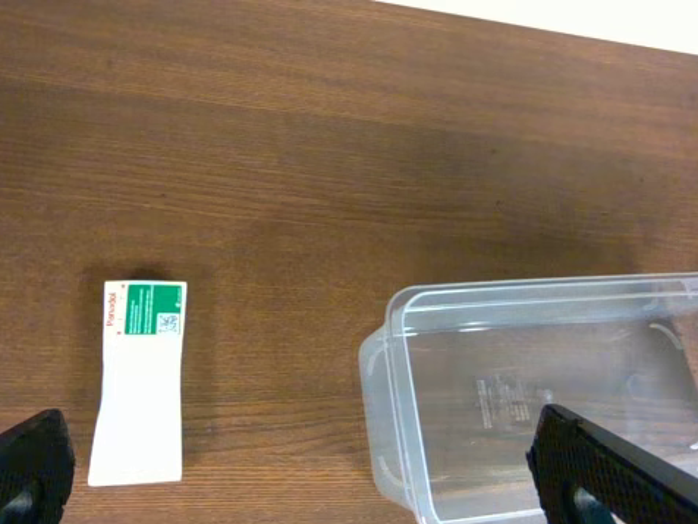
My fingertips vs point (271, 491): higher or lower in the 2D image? Higher.
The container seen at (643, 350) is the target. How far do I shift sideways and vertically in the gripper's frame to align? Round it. Right by 28 cm, then down by 17 cm.
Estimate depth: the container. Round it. 40 cm.
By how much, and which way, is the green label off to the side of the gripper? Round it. Left by 10 cm.
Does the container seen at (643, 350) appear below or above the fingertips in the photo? Above.
